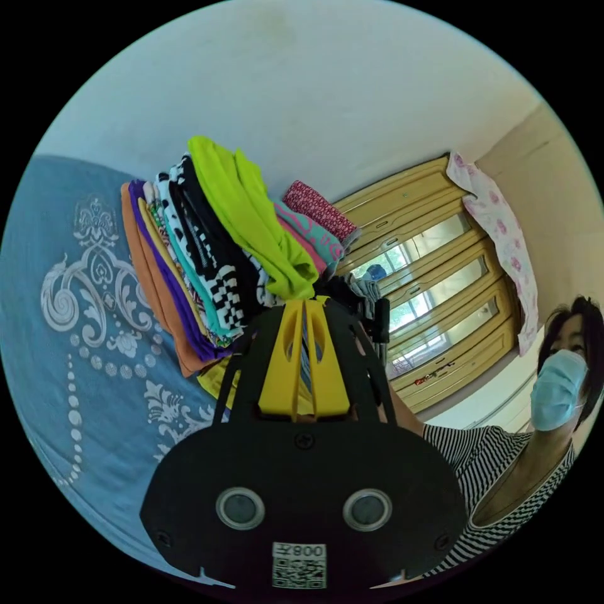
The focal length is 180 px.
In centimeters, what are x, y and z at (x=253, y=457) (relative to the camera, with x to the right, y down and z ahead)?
(-1.6, 4.6, 4.1)

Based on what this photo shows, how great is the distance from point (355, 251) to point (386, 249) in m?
0.285

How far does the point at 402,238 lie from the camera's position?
1350 mm

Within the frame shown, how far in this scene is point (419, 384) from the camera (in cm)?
159.2

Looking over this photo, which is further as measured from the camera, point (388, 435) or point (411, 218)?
point (411, 218)

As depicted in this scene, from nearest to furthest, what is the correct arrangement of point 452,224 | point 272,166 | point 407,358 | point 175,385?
point 175,385, point 272,166, point 452,224, point 407,358

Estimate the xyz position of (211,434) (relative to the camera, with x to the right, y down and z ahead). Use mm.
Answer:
(-32, 43, 46)

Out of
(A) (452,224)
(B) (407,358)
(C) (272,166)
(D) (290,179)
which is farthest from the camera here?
(B) (407,358)

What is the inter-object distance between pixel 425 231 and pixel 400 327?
3.080ft

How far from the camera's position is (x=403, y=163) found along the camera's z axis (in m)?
1.139

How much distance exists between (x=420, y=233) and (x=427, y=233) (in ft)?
0.269

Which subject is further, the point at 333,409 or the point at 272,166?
the point at 272,166

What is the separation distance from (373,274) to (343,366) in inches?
62.95

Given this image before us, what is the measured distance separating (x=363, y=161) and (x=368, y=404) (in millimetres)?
1574

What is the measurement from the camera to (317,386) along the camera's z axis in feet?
0.229

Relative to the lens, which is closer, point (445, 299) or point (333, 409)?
point (333, 409)

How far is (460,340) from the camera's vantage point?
141.7 cm

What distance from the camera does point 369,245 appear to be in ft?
4.734

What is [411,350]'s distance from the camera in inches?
63.21

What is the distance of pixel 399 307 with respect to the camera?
1.545 meters

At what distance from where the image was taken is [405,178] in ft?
3.875

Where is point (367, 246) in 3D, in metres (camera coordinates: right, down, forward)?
(0.560, -0.541, 1.448)

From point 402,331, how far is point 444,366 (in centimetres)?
66.7
